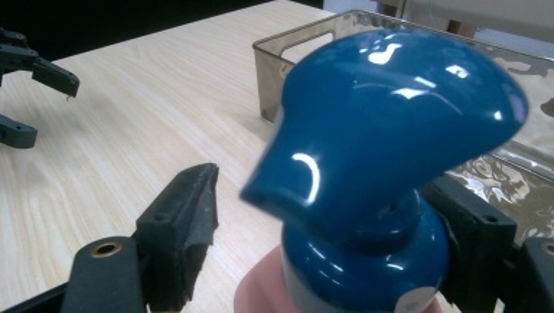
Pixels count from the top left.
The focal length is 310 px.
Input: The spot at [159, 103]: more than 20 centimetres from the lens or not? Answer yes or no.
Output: Yes
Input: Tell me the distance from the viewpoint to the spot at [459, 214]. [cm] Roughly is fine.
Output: Close to 7 centimetres.
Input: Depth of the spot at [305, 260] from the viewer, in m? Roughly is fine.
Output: 0.07 metres.
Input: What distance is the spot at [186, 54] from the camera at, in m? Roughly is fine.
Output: Its depth is about 0.47 metres.
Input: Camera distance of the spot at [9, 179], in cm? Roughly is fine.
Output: 28 centimetres or so.
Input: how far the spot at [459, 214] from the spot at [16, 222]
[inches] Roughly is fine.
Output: It's about 12 inches.
